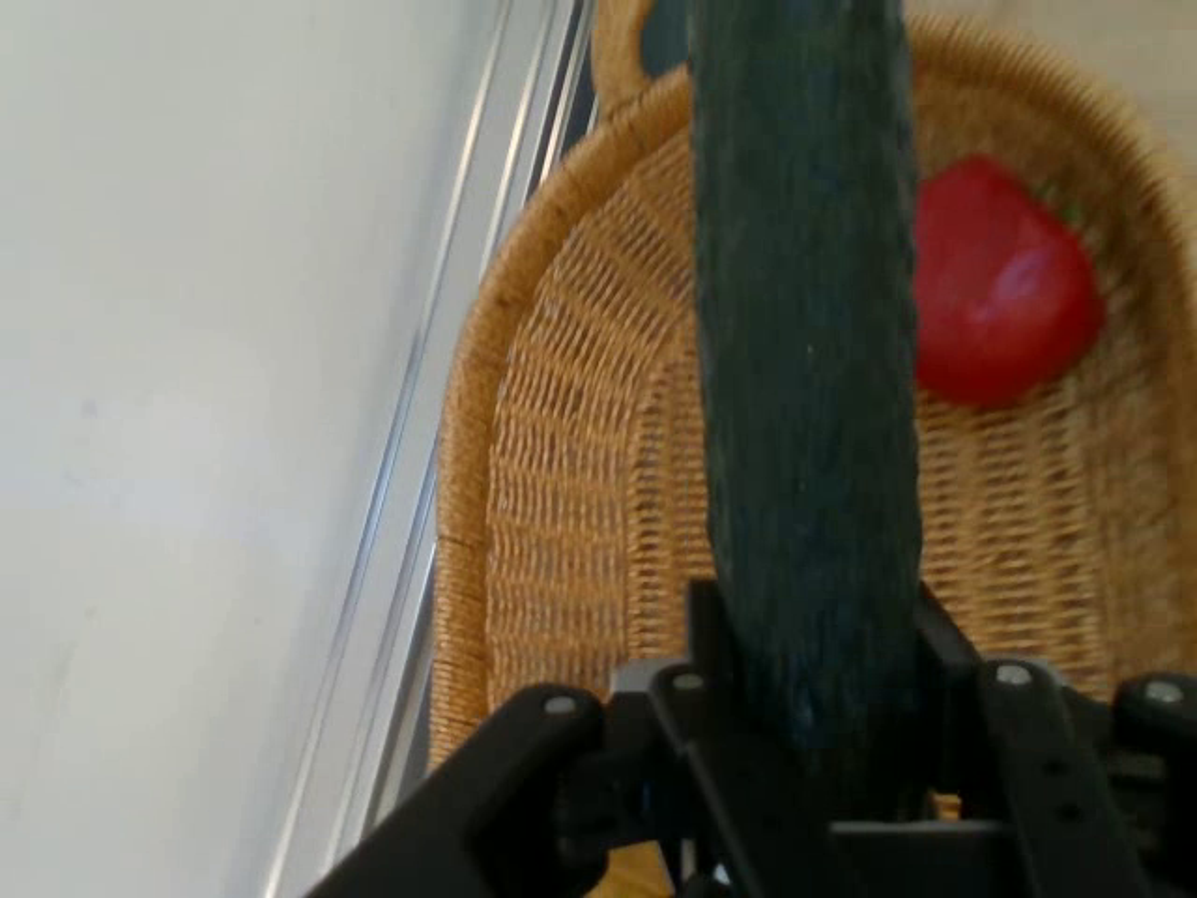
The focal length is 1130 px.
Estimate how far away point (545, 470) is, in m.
0.46
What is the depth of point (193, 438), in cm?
52.5
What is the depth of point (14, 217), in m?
0.45
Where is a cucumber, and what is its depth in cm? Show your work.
Position in the image: (805, 141)
Edges: (703, 410), (913, 404)
Size in pixels = √((913 - 703)² + (410 - 404)²) = 210 px
Actual size ≈ 2.7 cm
Depth = focal length × actual size / size in pixels = 1130 × 2.7 / 210 = 14.5 cm
